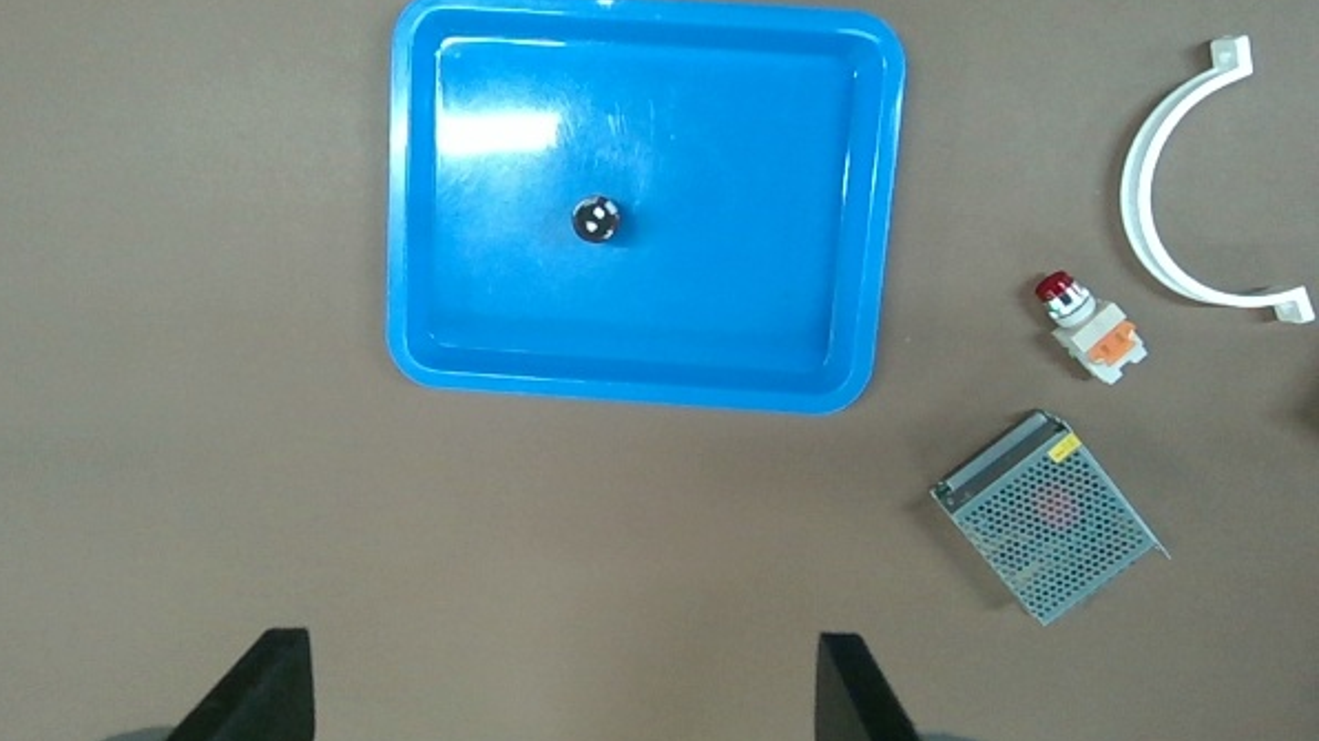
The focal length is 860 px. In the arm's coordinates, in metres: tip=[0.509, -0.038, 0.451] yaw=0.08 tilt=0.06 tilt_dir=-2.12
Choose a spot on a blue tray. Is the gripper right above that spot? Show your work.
Blue tray: at (636, 379)
Where the gripper would land: (625, 358)
Offset right in the picture ≈ 0.008 m
Offset up in the picture ≈ -0.012 m
Picture right, in the arm's axes = (cos(yaw), sin(yaw)) = (cos(0.08), sin(0.08)) = (0.997, 0.080)
Picture up, in the arm's axes = (-sin(yaw), cos(yaw)) = (-0.080, 0.997)
Move = offset right × picture right + offset up × picture up = 0.008 × (0.997, 0.080) + (-0.012) × (-0.080, 0.997) = (0.009, -0.011) m
Goal = tip + move = (0.509, -0.038) + (0.009, -0.011) = (0.518, -0.049) m
Distance to move = √(0.009² + (-0.011)²) = 0.014 m
Lined up (within 0.02 m)? 0.014 < 0.02, so yes
